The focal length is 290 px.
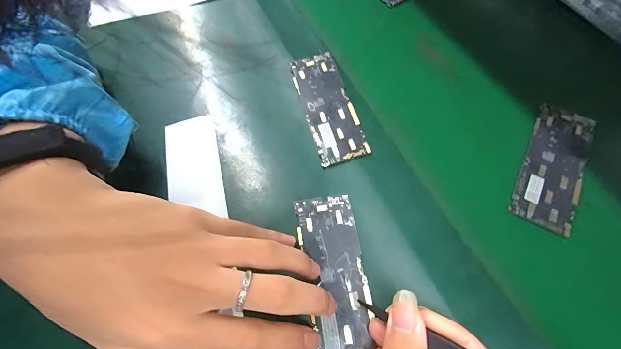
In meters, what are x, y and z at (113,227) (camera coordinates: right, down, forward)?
(-0.104, 0.028, 0.151)

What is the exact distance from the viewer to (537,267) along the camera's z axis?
20.6cm

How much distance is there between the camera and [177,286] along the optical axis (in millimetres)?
150

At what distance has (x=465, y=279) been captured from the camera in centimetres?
20.1

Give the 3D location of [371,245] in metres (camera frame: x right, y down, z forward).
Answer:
(0.046, 0.053, 0.215)

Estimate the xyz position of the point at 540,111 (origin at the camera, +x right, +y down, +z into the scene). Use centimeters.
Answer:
(21.3, -5.8, 26.4)

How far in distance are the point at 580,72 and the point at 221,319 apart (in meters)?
0.480

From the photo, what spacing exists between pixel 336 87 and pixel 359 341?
215 millimetres

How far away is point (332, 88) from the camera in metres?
0.279

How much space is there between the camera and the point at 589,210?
222 millimetres

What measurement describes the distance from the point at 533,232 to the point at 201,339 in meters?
0.242

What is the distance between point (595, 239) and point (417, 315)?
0.168 m

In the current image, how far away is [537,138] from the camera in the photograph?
0.254m

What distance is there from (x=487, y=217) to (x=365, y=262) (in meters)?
0.105

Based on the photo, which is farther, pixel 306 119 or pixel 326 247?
pixel 306 119

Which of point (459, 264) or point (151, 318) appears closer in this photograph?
point (151, 318)

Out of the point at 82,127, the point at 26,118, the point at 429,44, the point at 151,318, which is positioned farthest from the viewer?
the point at 429,44

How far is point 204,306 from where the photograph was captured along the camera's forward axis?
0.154m

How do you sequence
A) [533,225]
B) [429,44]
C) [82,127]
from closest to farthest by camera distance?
[82,127] → [533,225] → [429,44]

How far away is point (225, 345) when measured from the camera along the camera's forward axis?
15.3cm

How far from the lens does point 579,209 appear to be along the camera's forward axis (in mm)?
223

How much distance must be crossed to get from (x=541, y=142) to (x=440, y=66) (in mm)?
130
